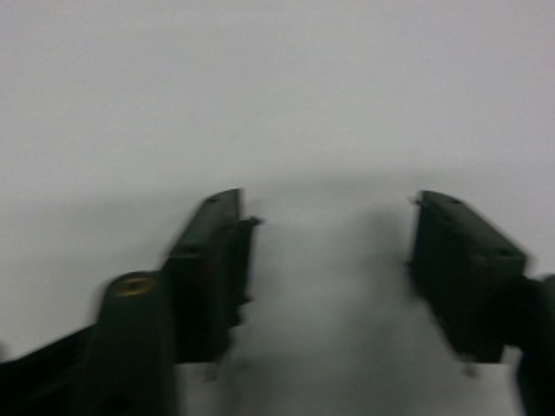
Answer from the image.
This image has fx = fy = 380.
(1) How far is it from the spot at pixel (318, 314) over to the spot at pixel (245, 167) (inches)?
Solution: 2.2 inches.
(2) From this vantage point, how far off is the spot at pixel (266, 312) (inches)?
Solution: 4.1 inches.
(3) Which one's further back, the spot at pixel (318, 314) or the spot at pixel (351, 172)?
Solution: The spot at pixel (351, 172).
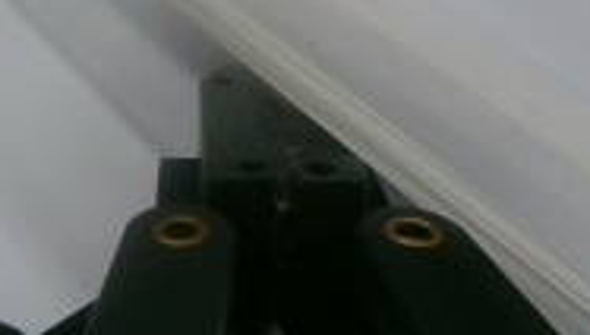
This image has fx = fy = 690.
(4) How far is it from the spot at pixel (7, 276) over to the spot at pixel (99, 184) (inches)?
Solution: 1.8 inches.
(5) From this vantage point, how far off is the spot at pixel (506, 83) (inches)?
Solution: 11.6 inches.
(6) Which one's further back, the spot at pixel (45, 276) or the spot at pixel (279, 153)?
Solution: The spot at pixel (45, 276).
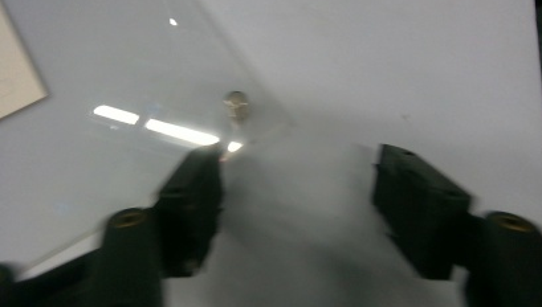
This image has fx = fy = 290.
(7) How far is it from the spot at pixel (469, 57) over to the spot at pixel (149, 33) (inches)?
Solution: 6.3 inches.
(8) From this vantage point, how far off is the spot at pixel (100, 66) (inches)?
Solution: 5.3 inches.
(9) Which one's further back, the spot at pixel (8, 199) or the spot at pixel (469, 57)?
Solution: The spot at pixel (469, 57).
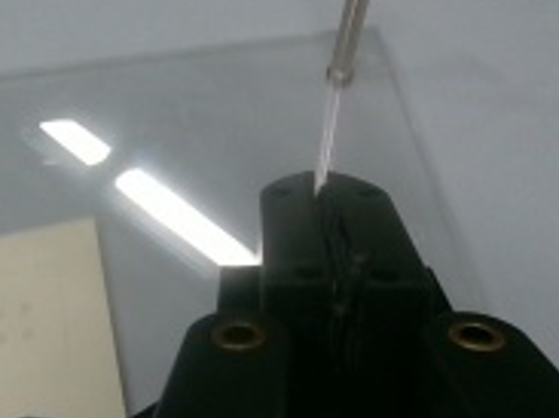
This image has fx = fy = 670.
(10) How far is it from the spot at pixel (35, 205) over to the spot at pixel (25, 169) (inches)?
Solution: 0.5 inches.
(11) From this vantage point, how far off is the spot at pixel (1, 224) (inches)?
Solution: 6.5 inches.
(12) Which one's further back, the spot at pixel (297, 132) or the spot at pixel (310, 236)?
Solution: The spot at pixel (297, 132).
